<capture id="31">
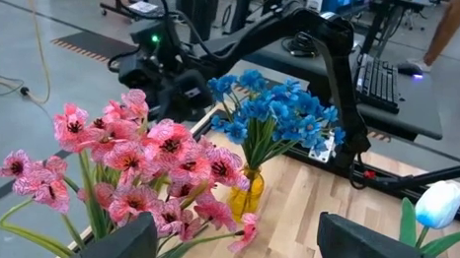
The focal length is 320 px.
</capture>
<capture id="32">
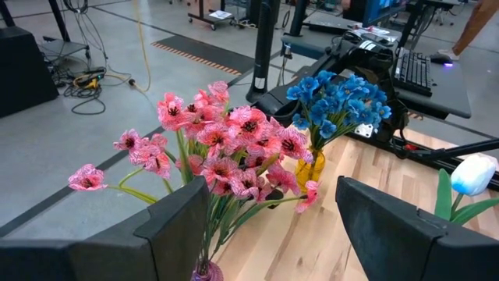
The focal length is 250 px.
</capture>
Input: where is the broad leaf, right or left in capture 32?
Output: right
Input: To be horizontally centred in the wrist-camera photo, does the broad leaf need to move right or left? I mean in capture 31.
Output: left
